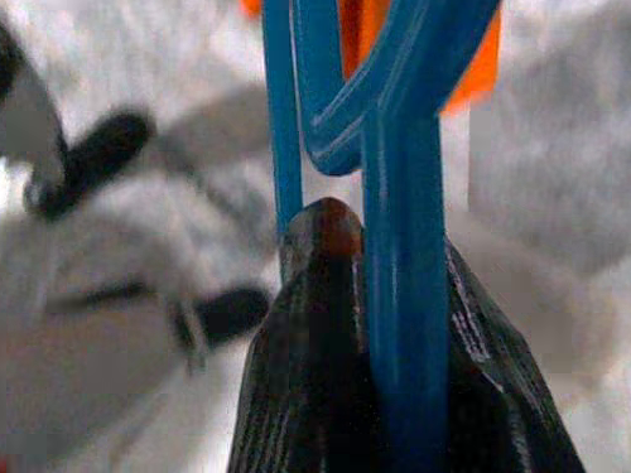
Would you say the spot at [317, 266] lies more than 0.2 metres from where the camera is? True or false?
false
the depth at the spot at [6, 110], in metres? Digits only.
0.392
Distance of the spot at [110, 119] from the lens, in metres? Digits only.
0.680
How much farther from the camera is the spot at [239, 300] than the spot at [125, 390], in metres? Digits only.
0.374
What's the camera depth reading for the spot at [376, 402], in metres? Digits only.
0.061
The spot at [376, 402] and the spot at [110, 119]: distance, in metres? Digits only.
0.702
depth from camera for the spot at [153, 226]
Use metres. Digits only.
0.683
